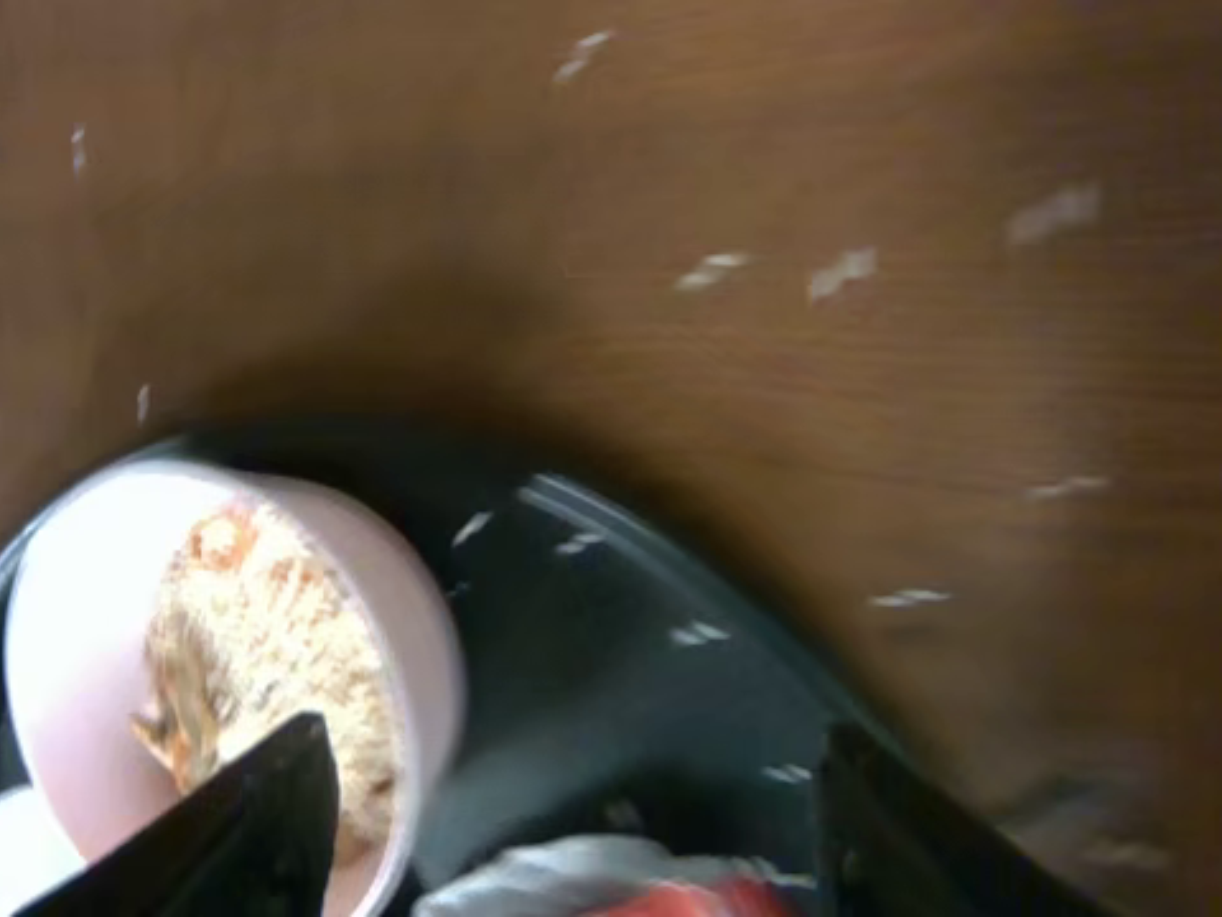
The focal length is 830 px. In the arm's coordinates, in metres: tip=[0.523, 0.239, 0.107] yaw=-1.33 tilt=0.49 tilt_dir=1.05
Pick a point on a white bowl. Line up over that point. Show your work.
White bowl: pixel (105, 543)
Where the gripper would land: (723, 570)
Gap right in the image ~ -0.151 m
Gap up in the image ~ 0.000 m
Image right, in the arm's axes = (cos(yaw), sin(yaw)) = (cos(-1.33), sin(-1.33)) = (0.238, -0.971)
Image up, in the arm's axes = (-sin(yaw), cos(yaw)) = (0.971, 0.238)
Move = gap right * image right + gap up * image up = -0.151 * (0.238, -0.971) + 0.000 * (0.971, 0.238) = (-0.036, 0.147) m
Target = tip + move = (0.523, 0.239) + (-0.036, 0.147) = (0.487, 0.386) m
Distance to move = sqrt((-0.036)**2 + 0.147**2) = 0.151 m
Lined up before moving (within 0.02 m)? 0.151 >= 0.02, so no
